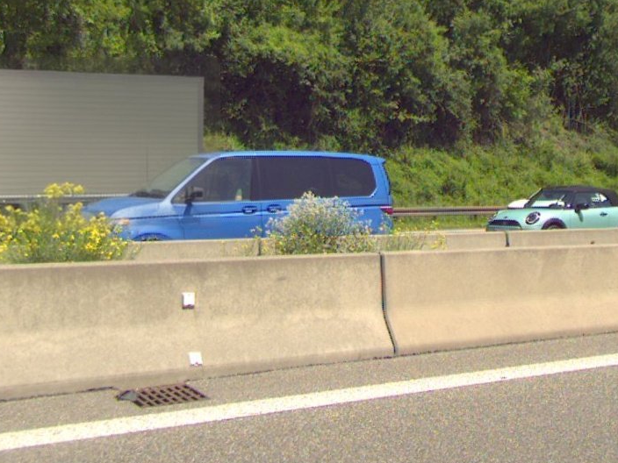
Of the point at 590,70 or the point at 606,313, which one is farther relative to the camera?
the point at 590,70

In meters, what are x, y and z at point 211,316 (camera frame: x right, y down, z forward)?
(-0.73, 0.61, 6.55)

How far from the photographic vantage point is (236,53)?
37473 millimetres

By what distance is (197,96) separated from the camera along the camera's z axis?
22.2 meters

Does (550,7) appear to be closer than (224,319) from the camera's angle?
No

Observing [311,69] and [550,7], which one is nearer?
[311,69]

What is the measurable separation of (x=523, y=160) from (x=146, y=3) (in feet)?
66.4

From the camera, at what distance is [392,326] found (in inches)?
286

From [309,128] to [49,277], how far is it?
1358 inches

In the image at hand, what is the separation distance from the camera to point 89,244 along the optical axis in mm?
6975

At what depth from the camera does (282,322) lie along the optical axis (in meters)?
6.83

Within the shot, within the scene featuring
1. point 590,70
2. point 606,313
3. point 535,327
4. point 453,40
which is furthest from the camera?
point 590,70

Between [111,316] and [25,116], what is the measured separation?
15031 mm

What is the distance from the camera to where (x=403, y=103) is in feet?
141

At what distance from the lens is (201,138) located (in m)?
22.3

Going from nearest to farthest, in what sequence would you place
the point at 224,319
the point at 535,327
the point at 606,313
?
the point at 224,319, the point at 535,327, the point at 606,313

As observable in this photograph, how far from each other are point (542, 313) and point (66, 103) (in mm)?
15035

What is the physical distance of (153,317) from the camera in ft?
20.9

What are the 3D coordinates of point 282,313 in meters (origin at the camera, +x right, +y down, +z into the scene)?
(-0.22, 0.62, 6.85)

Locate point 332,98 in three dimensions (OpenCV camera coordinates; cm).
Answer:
(108, -593, 3966)

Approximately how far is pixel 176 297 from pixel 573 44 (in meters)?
49.5

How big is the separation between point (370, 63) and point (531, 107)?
1423cm

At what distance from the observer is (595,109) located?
53694 mm
